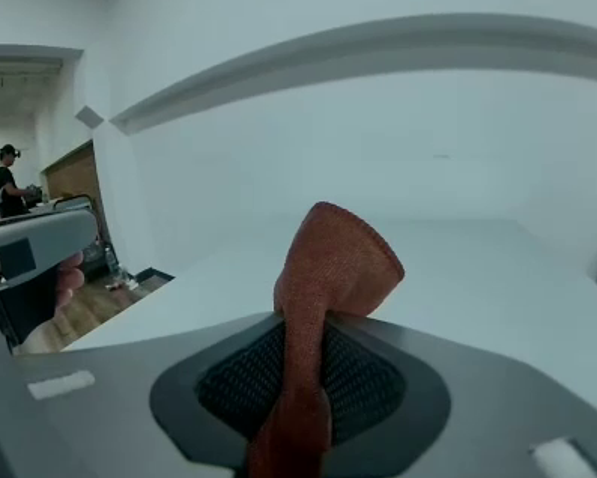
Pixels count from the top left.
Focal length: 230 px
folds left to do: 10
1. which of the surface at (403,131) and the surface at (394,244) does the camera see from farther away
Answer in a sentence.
Between the surface at (403,131) and the surface at (394,244), the greater distance from the camera belongs to the surface at (403,131).
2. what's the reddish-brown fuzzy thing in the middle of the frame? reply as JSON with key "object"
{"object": "cloth"}
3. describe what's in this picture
A gripper holds a reddish-brown cloth over a plain white surface, with a hand on a device and a person in a dark top and cap off to the left.
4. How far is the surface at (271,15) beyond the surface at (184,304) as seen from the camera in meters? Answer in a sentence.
From the viewpoint, the surface at (271,15) is farther than the surface at (184,304) by approximately 0.189 metres.
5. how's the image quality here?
It's a bit soft and blurry, with a cool tint and wide-angle distortion.
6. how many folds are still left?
10 folds
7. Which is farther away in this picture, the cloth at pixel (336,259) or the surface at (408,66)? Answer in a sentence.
In this photo, of the cloth at pixel (336,259) and the surface at (408,66), the more distant one is the surface at (408,66).
